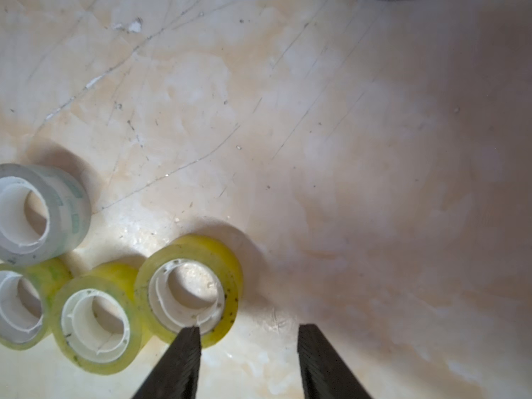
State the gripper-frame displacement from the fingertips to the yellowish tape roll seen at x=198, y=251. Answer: Left: 21 mm, then up: 25 mm, then forward: 25 mm.
